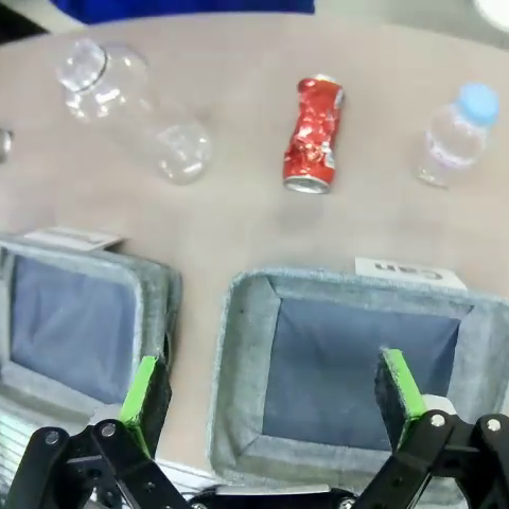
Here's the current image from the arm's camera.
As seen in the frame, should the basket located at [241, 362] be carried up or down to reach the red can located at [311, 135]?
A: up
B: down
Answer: A
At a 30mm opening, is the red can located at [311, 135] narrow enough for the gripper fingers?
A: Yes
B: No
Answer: B
